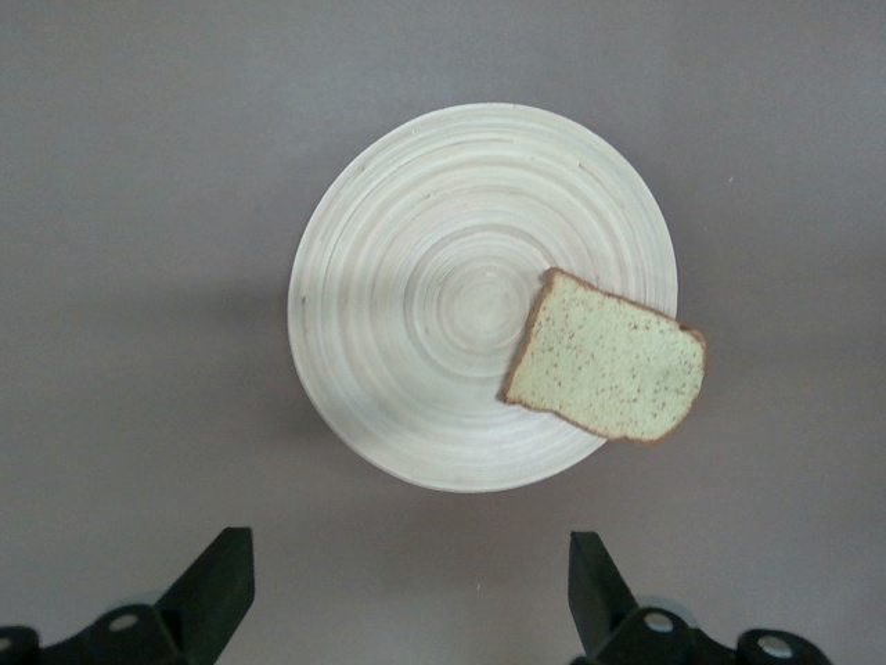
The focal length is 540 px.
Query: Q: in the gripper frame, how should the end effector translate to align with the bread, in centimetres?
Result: right by 13.4 cm / up by 2.0 cm
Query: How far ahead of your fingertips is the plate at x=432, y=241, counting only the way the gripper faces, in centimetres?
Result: 25.7 cm
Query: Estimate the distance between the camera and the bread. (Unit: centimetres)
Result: 41.7 cm
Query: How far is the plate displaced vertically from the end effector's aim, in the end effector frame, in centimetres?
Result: up by 11.4 cm
